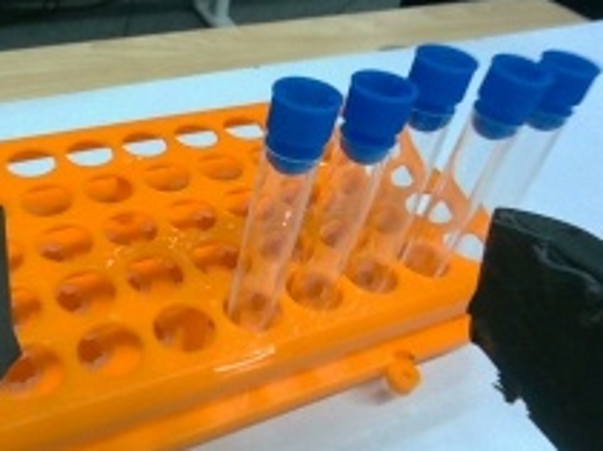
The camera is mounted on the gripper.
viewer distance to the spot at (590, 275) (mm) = 82
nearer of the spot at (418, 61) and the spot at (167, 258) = spot at (418, 61)
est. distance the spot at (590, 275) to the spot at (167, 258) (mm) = 138
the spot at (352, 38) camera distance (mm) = 520
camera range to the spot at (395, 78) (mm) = 159
